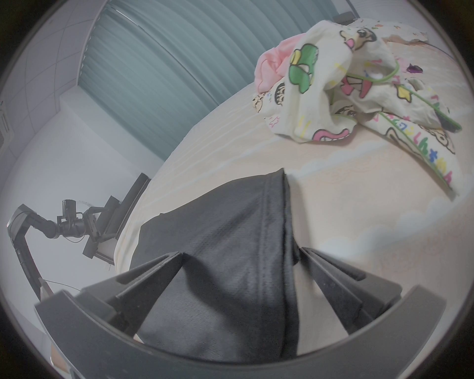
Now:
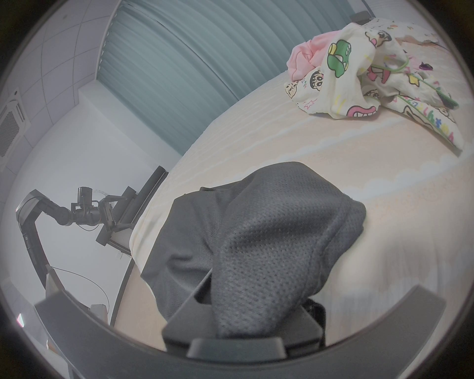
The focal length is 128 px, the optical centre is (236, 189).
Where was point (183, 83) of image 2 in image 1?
[163, 88]
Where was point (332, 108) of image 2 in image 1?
[295, 131]
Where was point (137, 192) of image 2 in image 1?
[120, 202]
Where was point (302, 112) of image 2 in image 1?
[268, 130]
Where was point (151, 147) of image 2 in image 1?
[133, 154]
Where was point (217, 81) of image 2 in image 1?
[197, 85]
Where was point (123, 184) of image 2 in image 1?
[105, 194]
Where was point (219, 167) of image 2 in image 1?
[187, 188]
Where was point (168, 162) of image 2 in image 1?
[151, 168]
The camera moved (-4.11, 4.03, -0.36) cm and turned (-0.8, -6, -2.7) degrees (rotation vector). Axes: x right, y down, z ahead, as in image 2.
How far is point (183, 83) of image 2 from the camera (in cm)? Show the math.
In image 1: (163, 88)
Lens distortion: too large to triangulate
Depth by eye ≈ 128.4 cm
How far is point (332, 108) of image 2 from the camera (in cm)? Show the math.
In image 1: (295, 131)
Lens distortion: too large to triangulate
Depth by eye ≈ 12.1 cm
